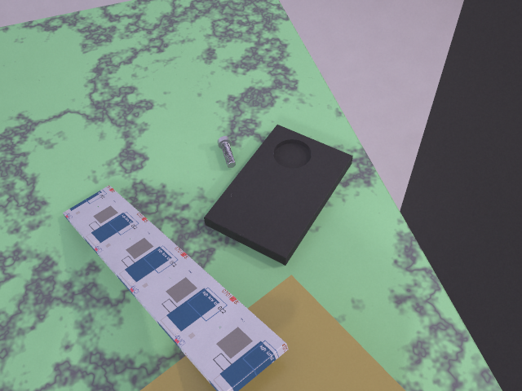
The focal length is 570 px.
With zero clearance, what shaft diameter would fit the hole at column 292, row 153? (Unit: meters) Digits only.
0.034
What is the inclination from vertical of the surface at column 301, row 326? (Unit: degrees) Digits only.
90
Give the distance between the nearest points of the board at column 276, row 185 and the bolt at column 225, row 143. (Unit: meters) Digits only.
0.010
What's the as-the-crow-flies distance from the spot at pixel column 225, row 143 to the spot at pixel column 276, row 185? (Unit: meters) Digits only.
0.068
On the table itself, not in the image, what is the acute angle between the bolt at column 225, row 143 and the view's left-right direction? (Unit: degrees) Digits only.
75
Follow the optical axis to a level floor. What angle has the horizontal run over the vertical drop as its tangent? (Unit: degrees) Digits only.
36
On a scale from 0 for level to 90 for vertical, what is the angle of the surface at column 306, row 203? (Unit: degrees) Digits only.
0
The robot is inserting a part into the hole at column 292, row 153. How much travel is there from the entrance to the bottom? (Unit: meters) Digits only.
0.005
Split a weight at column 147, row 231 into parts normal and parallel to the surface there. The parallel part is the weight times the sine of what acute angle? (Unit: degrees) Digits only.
20
